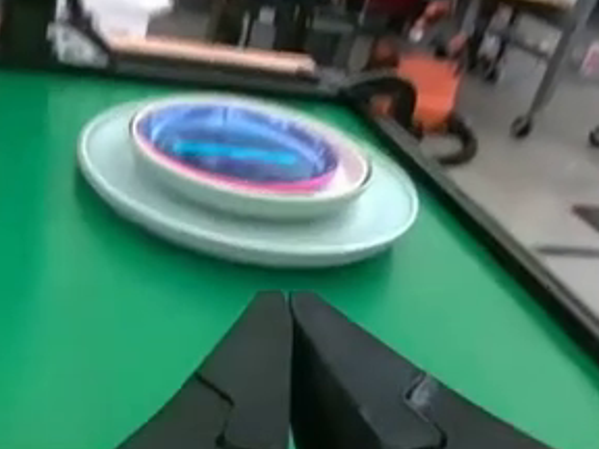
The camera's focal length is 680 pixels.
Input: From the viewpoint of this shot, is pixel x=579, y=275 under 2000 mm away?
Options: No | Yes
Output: No
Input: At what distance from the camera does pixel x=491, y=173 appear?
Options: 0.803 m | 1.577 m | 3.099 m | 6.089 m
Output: 3.099 m
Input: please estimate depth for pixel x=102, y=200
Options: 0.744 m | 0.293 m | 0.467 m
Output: 0.467 m
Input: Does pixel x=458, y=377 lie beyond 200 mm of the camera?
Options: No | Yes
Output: Yes
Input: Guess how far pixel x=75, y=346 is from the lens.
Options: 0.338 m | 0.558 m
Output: 0.338 m
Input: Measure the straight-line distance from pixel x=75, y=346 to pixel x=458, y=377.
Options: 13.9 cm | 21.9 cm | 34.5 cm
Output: 21.9 cm
